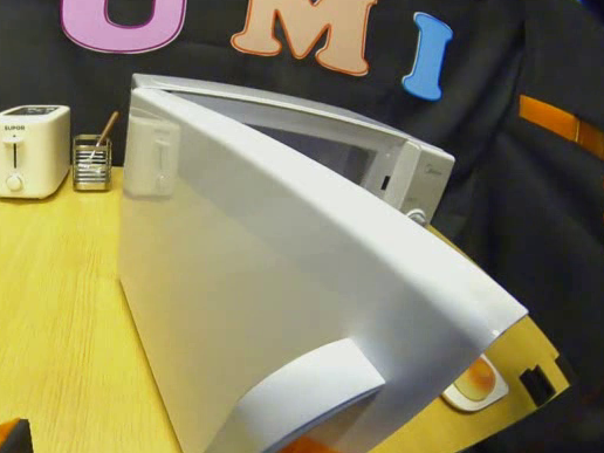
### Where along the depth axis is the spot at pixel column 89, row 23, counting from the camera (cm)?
The spot at pixel column 89, row 23 sits about 59.6 centimeters away.

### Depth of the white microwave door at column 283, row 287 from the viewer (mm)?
Roughly 147 millimeters.

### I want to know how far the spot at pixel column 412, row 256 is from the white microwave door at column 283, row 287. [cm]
It's about 5.9 centimeters.

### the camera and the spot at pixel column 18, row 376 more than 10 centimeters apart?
Yep

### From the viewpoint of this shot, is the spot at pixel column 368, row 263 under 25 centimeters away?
Yep

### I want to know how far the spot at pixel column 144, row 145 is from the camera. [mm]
Roughly 284 millimeters.

